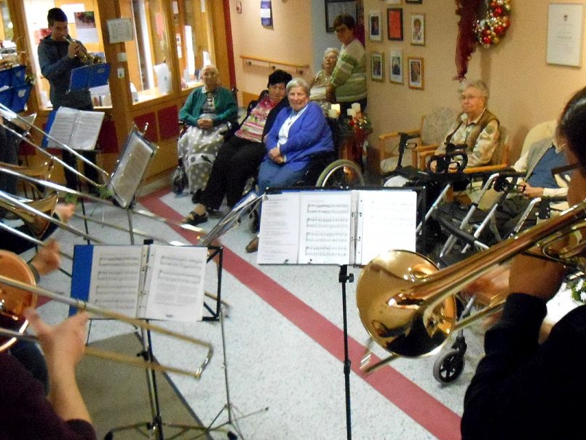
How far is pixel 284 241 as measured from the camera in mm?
2337

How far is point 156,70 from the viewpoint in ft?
21.5

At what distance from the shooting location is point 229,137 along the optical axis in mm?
5542

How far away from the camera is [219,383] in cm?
311

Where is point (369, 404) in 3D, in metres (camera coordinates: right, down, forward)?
(0.34, 0.83, 2.85)

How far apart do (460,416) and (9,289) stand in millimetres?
1870

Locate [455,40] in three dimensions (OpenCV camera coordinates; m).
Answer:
(1.30, -1.44, 5.08)

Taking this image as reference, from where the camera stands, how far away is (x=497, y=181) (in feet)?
12.3

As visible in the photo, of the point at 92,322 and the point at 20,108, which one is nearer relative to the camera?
the point at 92,322

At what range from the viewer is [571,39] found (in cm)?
411

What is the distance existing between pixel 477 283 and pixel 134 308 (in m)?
1.23

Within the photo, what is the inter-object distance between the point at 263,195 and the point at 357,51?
13.2 ft

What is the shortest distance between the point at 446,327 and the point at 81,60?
479 centimetres

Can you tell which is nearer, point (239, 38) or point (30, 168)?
point (30, 168)

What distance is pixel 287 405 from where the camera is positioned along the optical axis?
9.53ft

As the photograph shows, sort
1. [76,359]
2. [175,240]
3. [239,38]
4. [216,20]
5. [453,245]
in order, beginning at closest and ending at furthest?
[76,359], [453,245], [175,240], [216,20], [239,38]

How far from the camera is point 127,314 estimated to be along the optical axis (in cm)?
214

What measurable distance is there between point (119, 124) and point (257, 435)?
13.1ft

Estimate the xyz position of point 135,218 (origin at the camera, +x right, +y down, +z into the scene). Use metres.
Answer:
(-1.39, -0.02, 5.68)

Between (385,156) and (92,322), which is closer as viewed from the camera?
(92,322)

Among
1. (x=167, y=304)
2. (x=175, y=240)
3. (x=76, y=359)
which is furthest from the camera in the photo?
(x=175, y=240)

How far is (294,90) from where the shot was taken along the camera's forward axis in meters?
4.86

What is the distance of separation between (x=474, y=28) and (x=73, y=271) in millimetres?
3700
